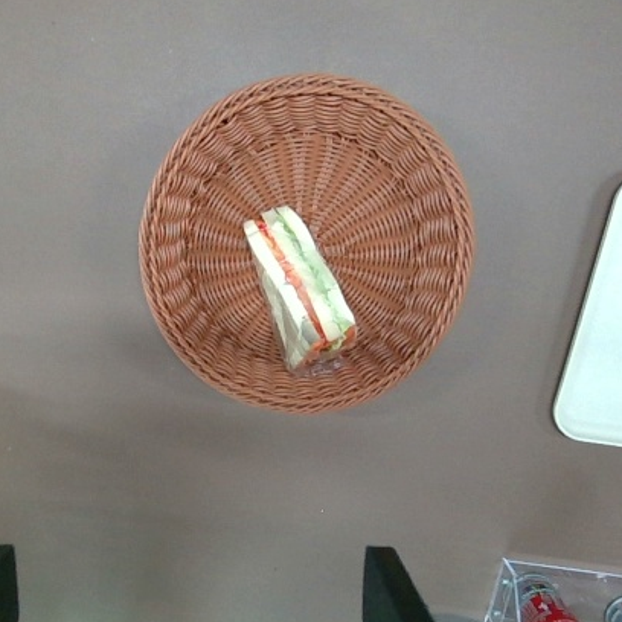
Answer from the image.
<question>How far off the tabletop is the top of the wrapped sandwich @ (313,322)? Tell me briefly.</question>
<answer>It reaches 12.3 cm.</answer>
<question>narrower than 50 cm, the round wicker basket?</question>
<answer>yes</answer>
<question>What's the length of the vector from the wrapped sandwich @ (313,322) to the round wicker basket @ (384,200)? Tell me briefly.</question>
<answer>approx 16.0 cm</answer>
